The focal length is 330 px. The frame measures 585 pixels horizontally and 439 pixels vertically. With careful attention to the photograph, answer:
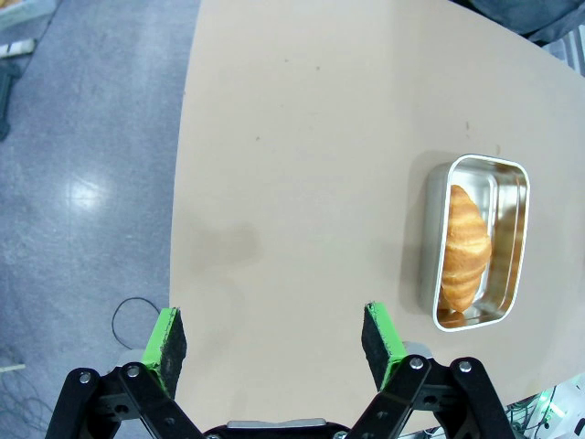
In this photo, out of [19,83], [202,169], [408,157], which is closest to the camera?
[202,169]

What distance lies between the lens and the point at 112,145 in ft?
3.659

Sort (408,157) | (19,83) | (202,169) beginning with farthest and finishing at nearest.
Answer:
(19,83) → (408,157) → (202,169)

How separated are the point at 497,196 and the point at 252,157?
297 millimetres

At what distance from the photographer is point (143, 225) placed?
1172 millimetres

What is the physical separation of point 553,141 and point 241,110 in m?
0.446

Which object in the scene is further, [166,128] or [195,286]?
[166,128]

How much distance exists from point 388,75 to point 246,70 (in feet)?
0.504

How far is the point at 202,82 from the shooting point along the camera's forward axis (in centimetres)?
30.2

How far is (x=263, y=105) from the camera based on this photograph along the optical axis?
12.34 inches

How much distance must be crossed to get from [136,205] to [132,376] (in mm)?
1195

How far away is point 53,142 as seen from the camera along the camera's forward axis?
1077mm

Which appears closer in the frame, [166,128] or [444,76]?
[444,76]

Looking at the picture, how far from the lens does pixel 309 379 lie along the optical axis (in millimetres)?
364

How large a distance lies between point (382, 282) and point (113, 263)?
44.62 inches

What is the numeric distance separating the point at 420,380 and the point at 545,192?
0.455m

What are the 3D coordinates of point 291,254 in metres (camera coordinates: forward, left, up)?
(0.338, -0.006, -0.029)

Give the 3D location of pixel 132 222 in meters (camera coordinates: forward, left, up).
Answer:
(1.166, 0.575, 0.015)

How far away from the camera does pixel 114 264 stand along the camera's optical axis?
117.6cm

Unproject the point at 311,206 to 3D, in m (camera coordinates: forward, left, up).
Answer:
(0.334, -0.026, 0.021)

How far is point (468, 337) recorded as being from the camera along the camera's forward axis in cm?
38.9

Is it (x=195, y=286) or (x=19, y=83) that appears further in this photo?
(x=19, y=83)

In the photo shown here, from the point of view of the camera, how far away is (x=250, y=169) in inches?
12.63
